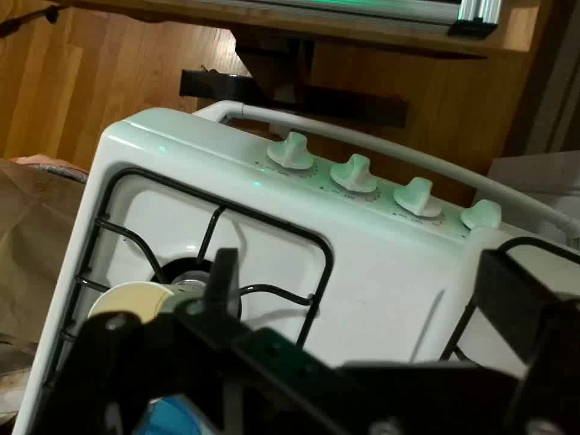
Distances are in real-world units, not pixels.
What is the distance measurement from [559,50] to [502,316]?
120.5 cm

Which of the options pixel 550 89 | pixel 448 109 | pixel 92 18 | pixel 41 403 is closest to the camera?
pixel 41 403

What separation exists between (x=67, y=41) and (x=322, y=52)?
84.4 centimetres

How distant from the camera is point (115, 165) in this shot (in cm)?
42.6

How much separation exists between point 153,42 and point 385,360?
1316 millimetres

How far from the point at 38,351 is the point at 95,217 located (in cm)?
16.2

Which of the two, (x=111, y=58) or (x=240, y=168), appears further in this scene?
(x=111, y=58)

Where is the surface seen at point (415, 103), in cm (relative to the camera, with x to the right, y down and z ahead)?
(35.5, -32.3, 127.3)

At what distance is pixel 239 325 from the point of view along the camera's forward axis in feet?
0.34

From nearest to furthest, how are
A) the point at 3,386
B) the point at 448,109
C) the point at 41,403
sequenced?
the point at 41,403
the point at 3,386
the point at 448,109

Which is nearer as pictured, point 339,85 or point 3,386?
point 3,386

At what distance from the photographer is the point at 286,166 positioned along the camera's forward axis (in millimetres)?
424

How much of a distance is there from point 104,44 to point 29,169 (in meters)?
0.79

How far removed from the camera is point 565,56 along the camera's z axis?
1.07m

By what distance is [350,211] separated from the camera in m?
0.41

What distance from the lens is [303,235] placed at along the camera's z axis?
414 millimetres

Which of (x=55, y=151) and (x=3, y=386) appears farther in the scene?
(x=55, y=151)

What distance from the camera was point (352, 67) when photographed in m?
1.28

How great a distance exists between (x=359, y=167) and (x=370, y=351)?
0.571 ft

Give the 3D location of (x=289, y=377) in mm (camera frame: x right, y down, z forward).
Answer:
(0, 30, 83)

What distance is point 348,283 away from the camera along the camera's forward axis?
16.39 inches

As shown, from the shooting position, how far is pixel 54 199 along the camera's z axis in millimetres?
752

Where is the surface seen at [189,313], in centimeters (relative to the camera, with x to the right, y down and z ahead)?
(-2.6, 2.4, 11.2)
